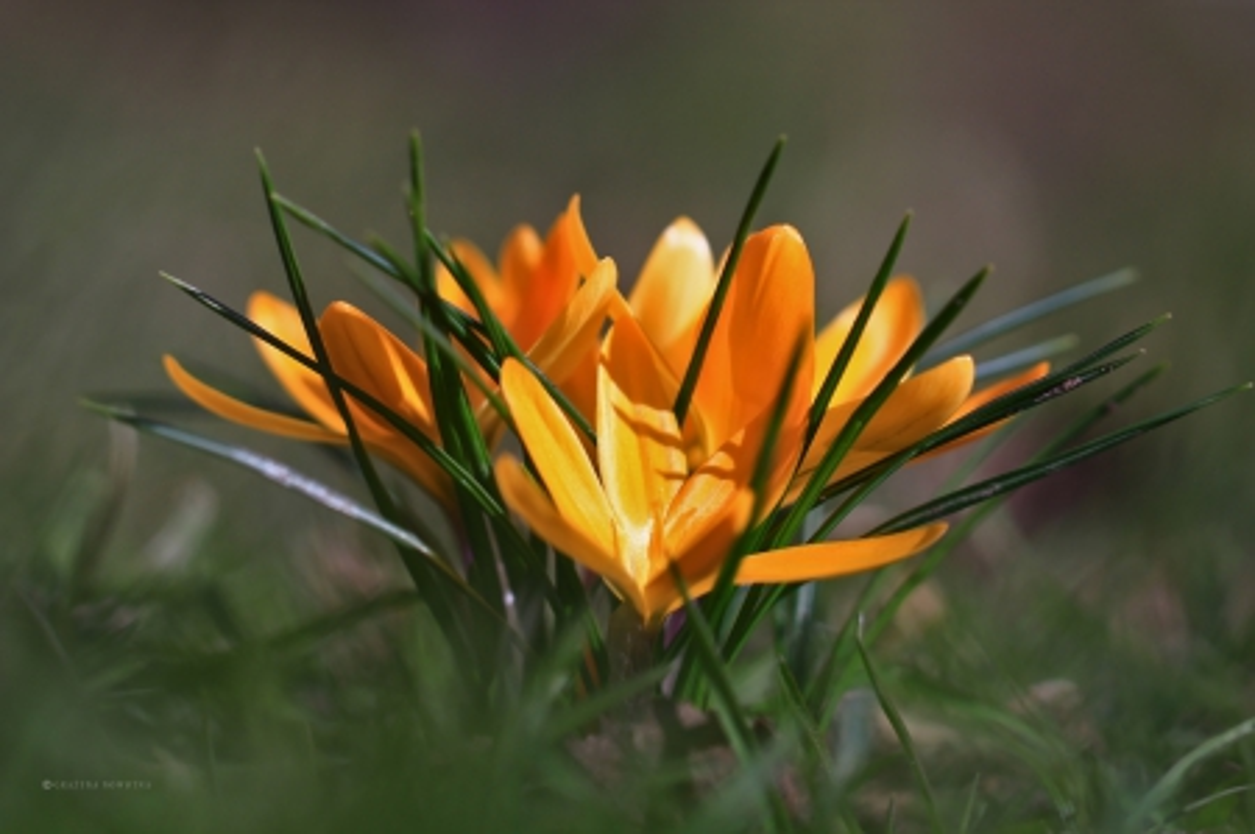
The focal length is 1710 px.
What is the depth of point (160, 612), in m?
0.272
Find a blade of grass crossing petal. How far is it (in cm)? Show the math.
Location: (453, 394)
Edge pixels: (414, 132), (503, 612)
Span in the image = √((503 - 414)² + (612 - 132)²) = 488 px
True span ≈ 6.4 cm
Distance = focal length · true span / span in the image = 1710 · 6.4 / 488 = 22.4 cm
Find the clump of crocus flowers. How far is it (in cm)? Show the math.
Location: (623, 422)
Edge pixels: (112, 414), (1192, 405)
Span in the image = √((1192 - 112)² + (414 - 405)²) = 1080 px
True span ≈ 13.9 cm
Distance = focal length · true span / span in the image = 1710 · 13.9 / 1080 = 22.0 cm
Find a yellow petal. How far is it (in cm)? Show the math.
Location: (637, 442)
Edge pixels: (631, 319), (642, 581)
Span in the image = √((642 - 631)² + (581 - 319)²) = 262 px
True span ≈ 3.4 cm
Distance = focal length · true span / span in the image = 1710 · 3.4 / 262 = 22.2 cm
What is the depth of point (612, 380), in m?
0.222
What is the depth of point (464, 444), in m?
0.224
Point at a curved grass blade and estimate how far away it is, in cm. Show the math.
Location: (274, 475)
Edge pixels: (85, 400), (461, 578)
Span in the image = √((461 - 85)² + (578 - 400)²) = 416 px
True span ≈ 5.7 cm
Distance = focal length · true span / span in the image = 1710 · 5.7 / 416 = 23.4 cm
